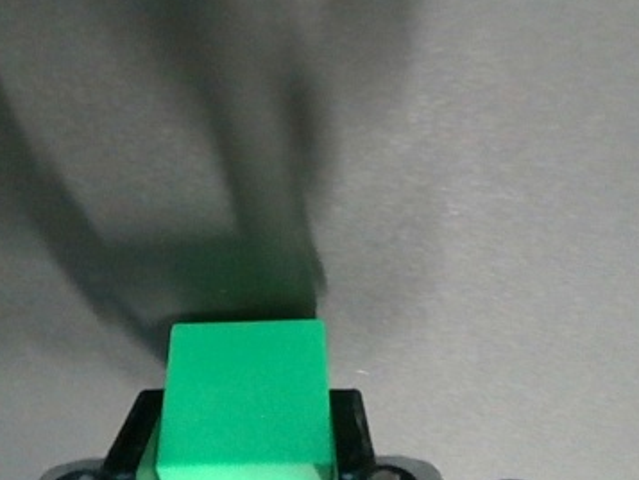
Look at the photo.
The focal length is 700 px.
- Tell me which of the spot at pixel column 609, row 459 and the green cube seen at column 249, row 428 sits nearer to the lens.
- Should be the green cube seen at column 249, row 428.
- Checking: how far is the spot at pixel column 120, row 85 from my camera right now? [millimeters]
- Roughly 112 mm from the viewpoint.
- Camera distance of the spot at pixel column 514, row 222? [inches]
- I'd say 5.7 in.
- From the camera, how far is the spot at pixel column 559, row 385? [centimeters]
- 19.2 cm or so.
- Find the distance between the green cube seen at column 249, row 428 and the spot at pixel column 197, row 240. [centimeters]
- Straight line: 3.9 cm.
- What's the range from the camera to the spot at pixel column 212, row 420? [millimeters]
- It's 141 mm away.
